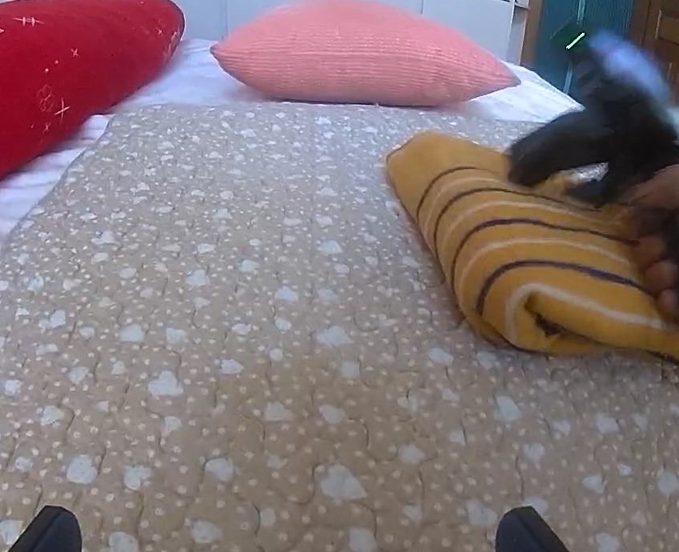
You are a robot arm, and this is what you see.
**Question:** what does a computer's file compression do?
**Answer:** it makes files take up less storage space.

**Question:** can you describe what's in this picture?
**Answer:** a hand and a dark gripper-like device are at a folded yellow striped cloth on a beige heart-patterned quilt, with a pink pillow and a red cushion-like item behind.

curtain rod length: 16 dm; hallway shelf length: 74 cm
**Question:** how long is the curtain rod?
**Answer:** the curtain rod is 16 dm long.

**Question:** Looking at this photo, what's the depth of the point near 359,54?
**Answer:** From the look of it, the point near 359,54 is 593 mm from the camera.

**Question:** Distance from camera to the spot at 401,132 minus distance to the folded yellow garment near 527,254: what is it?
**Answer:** Along the optical axis, the spot at 401,132 is offset behind the folded yellow garment near 527,254 by 317 mm.

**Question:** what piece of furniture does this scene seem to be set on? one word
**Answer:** bed

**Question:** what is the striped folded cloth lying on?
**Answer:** a beige quilted mat

